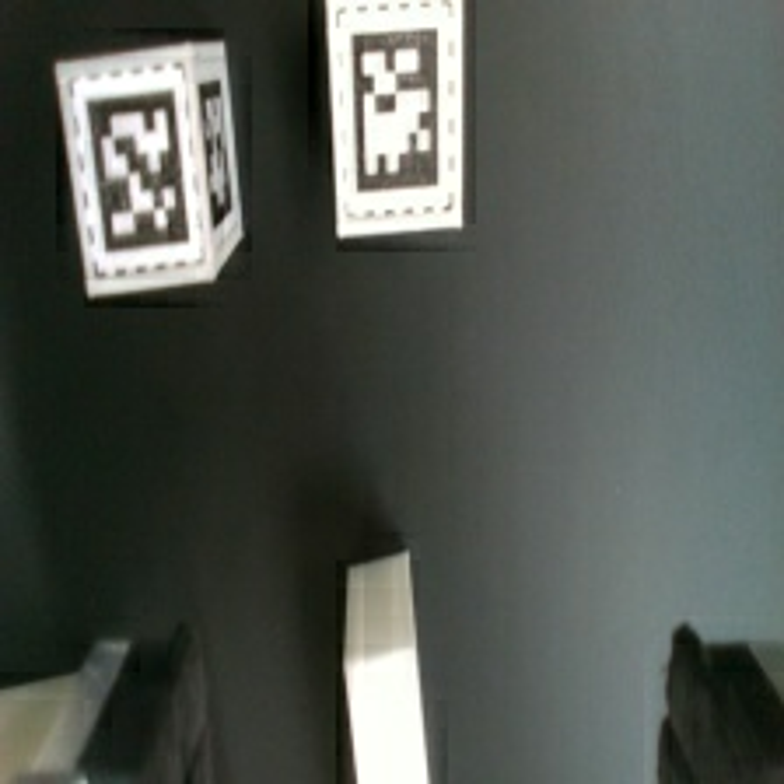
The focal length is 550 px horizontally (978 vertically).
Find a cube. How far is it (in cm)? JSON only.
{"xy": [148, 131], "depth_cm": 12.8}
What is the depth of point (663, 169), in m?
0.165
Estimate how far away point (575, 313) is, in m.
0.172
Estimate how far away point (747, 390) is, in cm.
17.9
